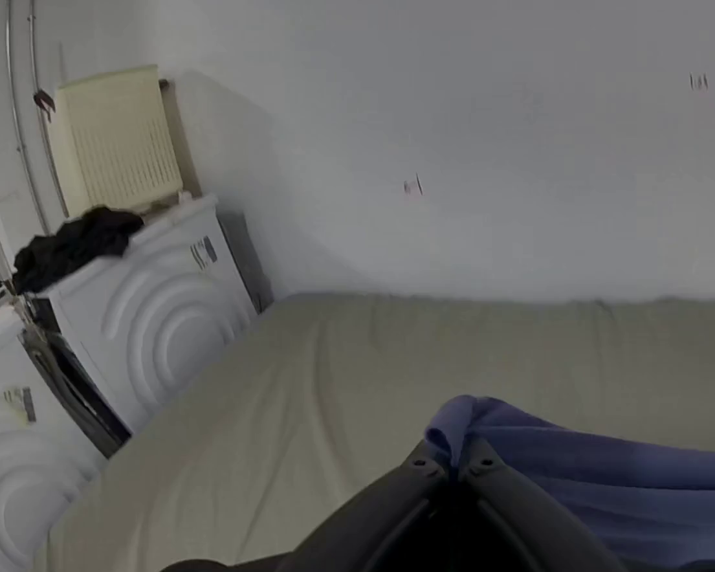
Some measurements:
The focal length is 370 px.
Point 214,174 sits 120.5 cm from the camera.
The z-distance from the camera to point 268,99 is 93.8 cm.
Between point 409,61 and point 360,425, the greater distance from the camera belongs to point 409,61.
